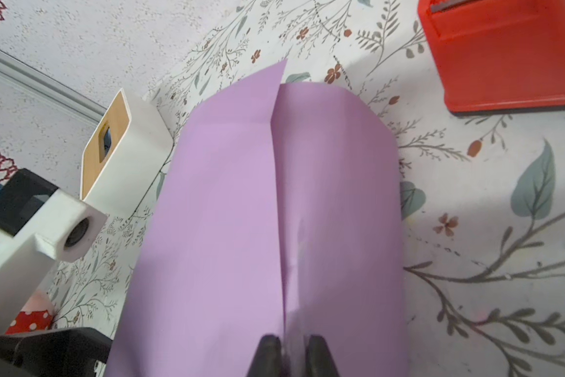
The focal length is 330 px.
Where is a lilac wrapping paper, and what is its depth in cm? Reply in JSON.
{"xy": [272, 251], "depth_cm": 11.2}
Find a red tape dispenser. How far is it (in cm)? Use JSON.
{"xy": [518, 14], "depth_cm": 11.2}
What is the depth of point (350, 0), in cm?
28.6
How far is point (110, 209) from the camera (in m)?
0.427
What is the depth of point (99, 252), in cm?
47.5
